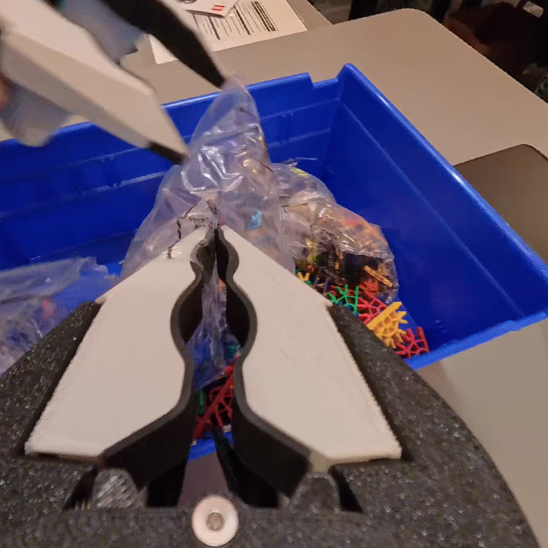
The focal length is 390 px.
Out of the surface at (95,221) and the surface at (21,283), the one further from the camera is the surface at (95,221).
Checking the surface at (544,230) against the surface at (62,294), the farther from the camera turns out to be the surface at (544,230).
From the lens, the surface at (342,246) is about 271 mm away.
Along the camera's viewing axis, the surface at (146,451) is 64 mm out.
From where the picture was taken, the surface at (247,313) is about 97 mm away.
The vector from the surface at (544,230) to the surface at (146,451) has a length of 398 mm.
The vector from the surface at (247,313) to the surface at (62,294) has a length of 214 mm.
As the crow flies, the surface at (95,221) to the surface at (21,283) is 74 mm.
